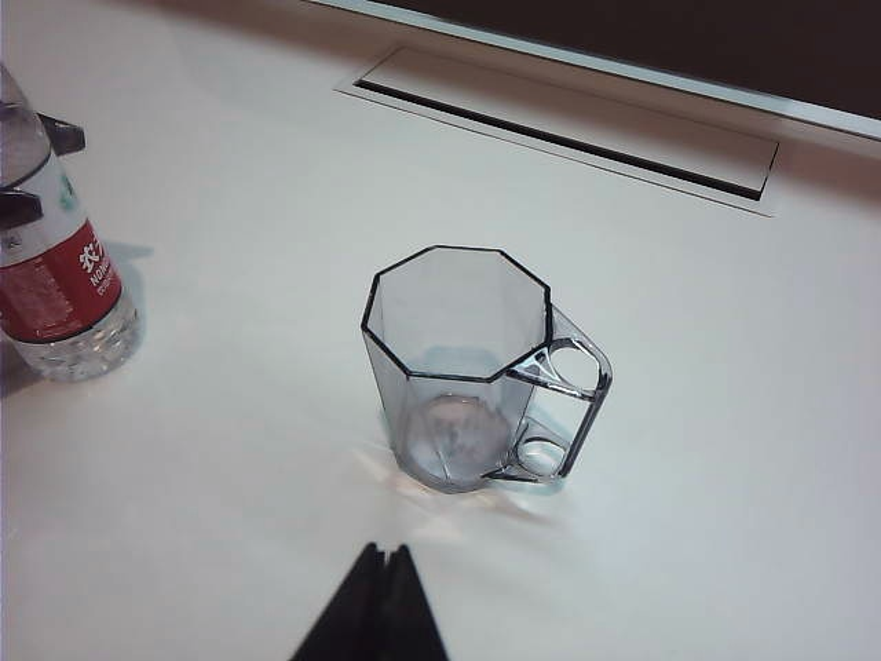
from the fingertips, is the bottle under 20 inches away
yes

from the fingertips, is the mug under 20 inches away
yes

